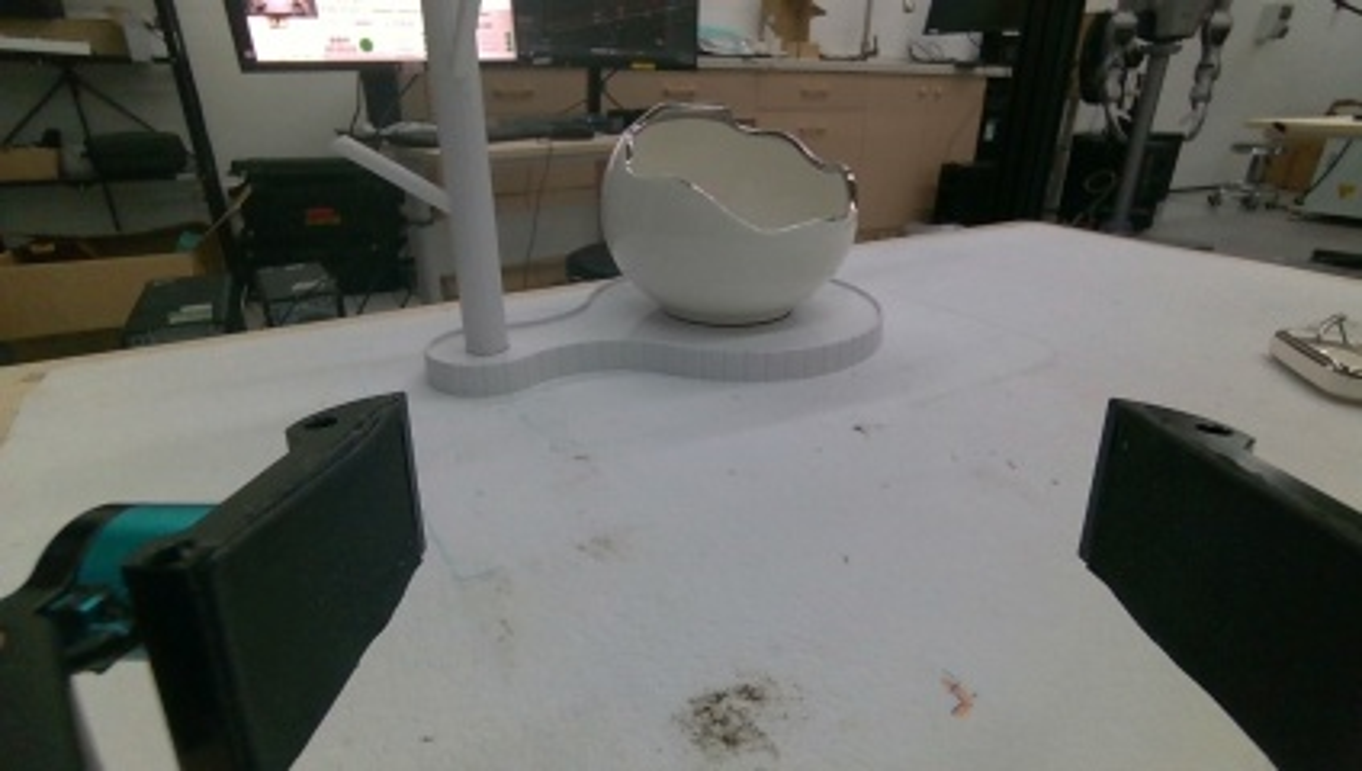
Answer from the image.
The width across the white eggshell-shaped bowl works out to 126 millimeters.
